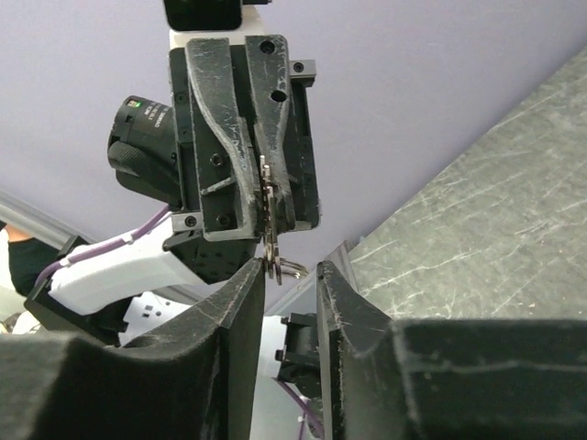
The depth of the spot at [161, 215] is 38.7 cm.
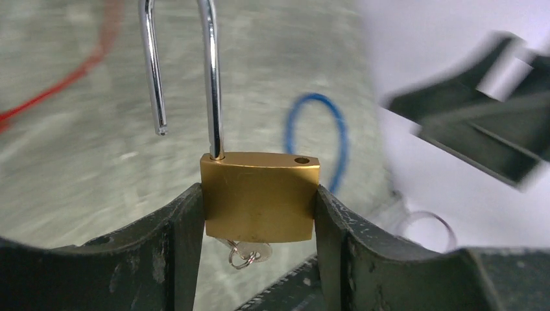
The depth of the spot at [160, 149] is 35.8 cm.
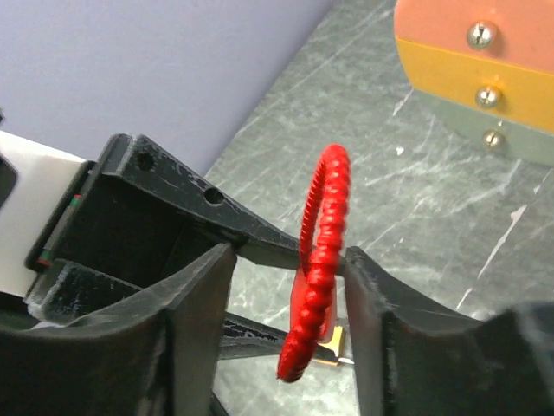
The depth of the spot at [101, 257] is 15.8 cm.
